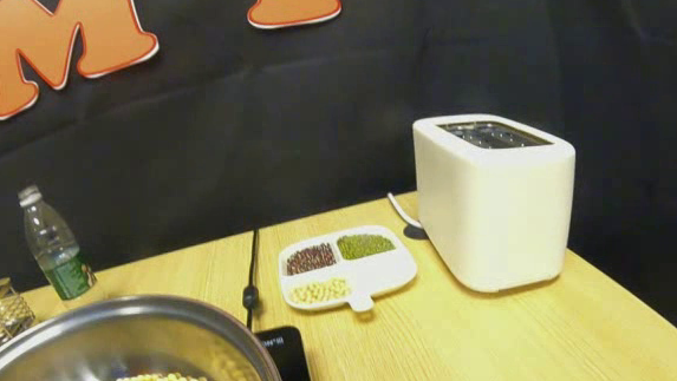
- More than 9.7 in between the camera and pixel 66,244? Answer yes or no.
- Yes.
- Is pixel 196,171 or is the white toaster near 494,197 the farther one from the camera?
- My answer is pixel 196,171.
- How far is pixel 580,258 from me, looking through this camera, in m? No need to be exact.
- Around 0.40 m.
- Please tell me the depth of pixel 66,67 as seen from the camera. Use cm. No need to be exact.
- I'd estimate 54 cm.
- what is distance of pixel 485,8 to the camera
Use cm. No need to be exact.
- Estimated at 70 cm.
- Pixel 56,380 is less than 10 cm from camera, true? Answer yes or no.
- No.
